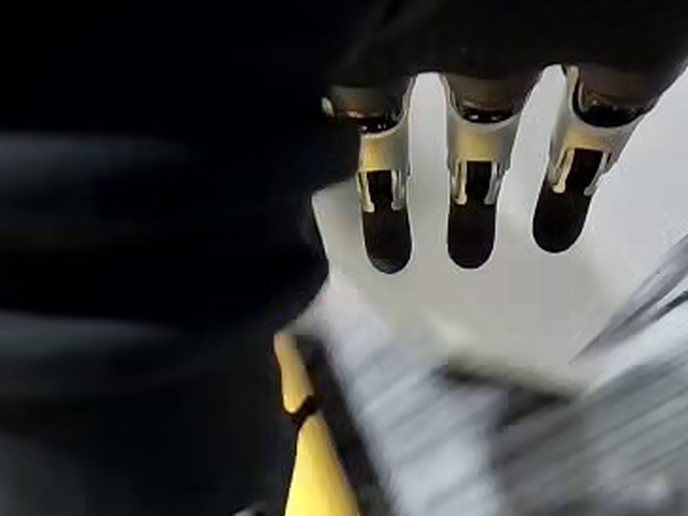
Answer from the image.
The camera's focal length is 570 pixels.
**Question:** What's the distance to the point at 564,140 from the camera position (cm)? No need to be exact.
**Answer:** 13 cm

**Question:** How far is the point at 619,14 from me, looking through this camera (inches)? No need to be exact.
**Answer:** 3 in

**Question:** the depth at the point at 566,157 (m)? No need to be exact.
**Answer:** 0.14 m

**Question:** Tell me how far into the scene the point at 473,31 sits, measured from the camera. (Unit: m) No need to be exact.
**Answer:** 0.07 m

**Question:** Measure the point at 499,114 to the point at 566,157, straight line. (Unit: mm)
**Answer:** 21 mm

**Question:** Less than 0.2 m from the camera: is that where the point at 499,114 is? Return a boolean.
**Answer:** true

